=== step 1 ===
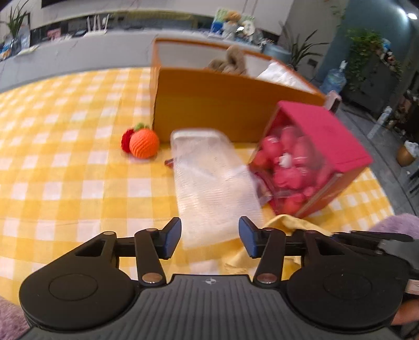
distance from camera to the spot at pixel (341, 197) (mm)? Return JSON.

{"answer_mm": 312}

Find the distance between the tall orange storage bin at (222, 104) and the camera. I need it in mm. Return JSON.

{"answer_mm": 253}

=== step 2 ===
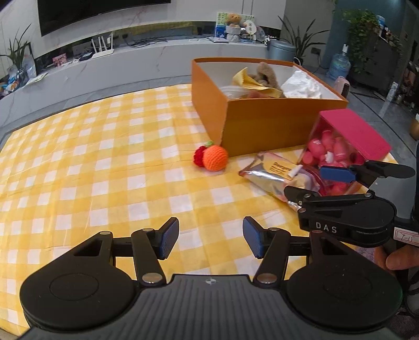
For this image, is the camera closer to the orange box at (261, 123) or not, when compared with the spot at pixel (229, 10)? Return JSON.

{"answer": true}

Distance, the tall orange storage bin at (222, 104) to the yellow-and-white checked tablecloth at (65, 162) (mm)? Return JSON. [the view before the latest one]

{"answer_mm": 239}

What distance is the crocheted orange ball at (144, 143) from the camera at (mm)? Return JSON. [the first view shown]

{"answer_mm": 238}

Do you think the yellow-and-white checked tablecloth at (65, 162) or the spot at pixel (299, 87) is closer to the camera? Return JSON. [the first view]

{"answer": "yellow-and-white checked tablecloth at (65, 162)"}

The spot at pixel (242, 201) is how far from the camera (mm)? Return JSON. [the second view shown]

{"answer_mm": 284}

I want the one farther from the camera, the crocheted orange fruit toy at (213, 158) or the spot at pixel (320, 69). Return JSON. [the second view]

{"answer": "spot at pixel (320, 69)"}

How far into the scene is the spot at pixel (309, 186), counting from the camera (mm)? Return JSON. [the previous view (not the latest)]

{"answer_mm": 204}

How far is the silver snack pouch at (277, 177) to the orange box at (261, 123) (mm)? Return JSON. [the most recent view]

{"answer_mm": 94}

